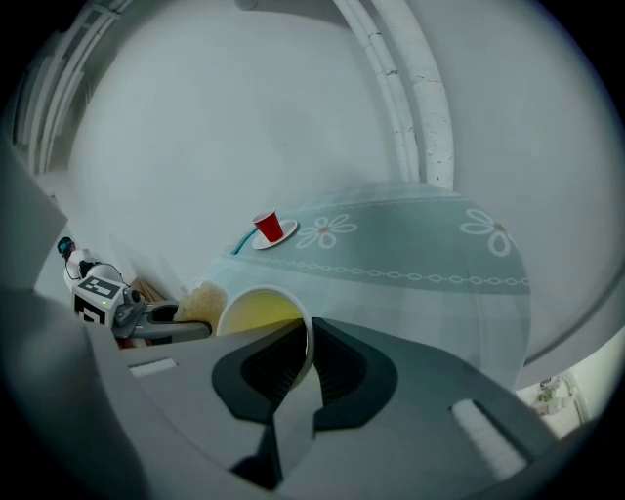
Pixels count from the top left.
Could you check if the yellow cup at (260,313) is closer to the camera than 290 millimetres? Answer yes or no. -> yes
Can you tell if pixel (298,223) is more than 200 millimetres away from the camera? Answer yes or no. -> yes
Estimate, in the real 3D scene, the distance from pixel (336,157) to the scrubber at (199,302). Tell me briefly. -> About 862 millimetres, straight-line.
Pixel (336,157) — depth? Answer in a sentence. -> I'd say 740 millimetres.
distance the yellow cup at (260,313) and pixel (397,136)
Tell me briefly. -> Approximately 675 millimetres.
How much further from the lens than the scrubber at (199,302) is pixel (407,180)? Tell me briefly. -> Roughly 336 millimetres.
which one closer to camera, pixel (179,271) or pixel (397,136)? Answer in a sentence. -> Pixel (397,136) is the nearer one.
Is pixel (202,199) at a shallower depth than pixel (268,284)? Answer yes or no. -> no
